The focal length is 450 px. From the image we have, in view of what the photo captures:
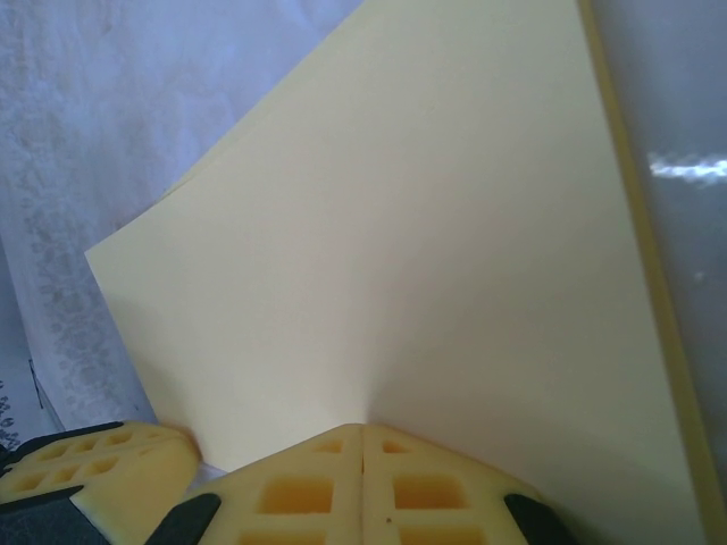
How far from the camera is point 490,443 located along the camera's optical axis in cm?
6.9

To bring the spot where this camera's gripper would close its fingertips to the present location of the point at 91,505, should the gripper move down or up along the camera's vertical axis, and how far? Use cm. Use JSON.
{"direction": "down", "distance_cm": 3.8}

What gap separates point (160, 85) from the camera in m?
0.124

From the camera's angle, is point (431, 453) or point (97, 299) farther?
point (97, 299)

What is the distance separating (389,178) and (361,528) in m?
0.050

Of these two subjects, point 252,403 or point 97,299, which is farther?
point 97,299

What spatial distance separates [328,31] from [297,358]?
66mm

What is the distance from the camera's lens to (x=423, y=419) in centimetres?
7.8

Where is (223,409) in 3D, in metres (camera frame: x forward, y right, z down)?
(0.139, -0.044, 0.041)

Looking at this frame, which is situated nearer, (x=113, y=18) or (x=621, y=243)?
(x=621, y=243)

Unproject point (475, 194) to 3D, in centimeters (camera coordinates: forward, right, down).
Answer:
(6.1, 1.5, -1.1)

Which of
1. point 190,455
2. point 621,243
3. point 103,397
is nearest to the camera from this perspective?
point 621,243

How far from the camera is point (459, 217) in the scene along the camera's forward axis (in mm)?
63

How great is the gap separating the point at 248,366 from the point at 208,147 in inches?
2.27

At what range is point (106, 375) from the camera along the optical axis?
9.97 inches

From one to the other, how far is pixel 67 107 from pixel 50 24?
0.032m

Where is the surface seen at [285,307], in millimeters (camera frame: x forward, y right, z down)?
(100, -17, 7)

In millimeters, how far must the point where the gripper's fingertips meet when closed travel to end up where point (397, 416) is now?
15

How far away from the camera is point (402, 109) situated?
6.6cm

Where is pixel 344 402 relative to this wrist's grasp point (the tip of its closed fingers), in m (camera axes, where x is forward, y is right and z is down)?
(0.000, -0.005, -0.009)

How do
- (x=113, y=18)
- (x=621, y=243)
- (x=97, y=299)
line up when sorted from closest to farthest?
(x=621, y=243) → (x=113, y=18) → (x=97, y=299)

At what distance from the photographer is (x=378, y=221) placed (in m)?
0.074

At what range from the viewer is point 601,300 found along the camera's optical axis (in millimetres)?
52

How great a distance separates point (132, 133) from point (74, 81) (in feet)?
0.198

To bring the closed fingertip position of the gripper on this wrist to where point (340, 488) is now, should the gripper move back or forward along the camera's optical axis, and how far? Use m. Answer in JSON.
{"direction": "back", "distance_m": 0.029}

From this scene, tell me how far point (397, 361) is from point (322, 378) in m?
0.024

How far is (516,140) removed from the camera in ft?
0.180
